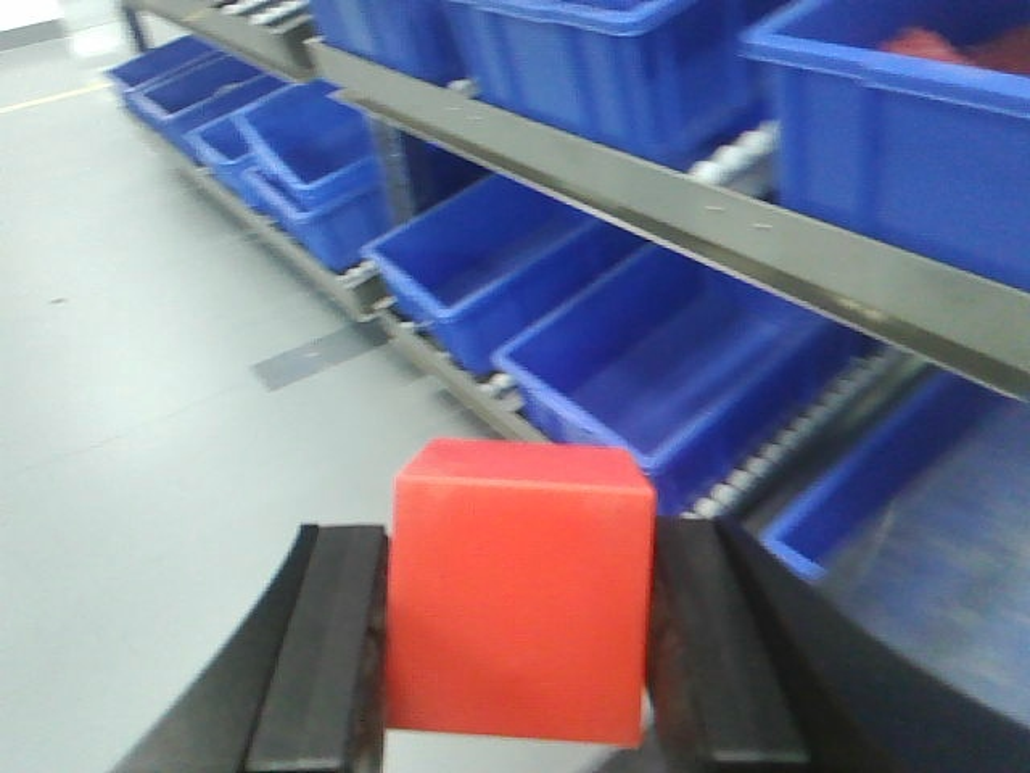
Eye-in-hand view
If you crop this photo from the top edge downward, is the blue block seen at 903,152 the last of the two to be cut away, compared with the red block seen at 520,548?
no

Were the red block seen at 520,548 swapped with the blue block seen at 903,152, would the red block seen at 520,548 move toward the left side of the frame?
no

With one ping from a sonar on the camera, would it pick up the echo off the red block seen at 520,548 before the one off the blue block seen at 903,152?
yes

If the image were displayed upside down on a monitor, which of the blue block seen at 903,152 or the red block seen at 520,548 would a viewer see further down the screen?
the blue block

Scanning the photo from the right edge inward, does the blue block seen at 903,152 show up earlier than the red block seen at 520,548?
yes

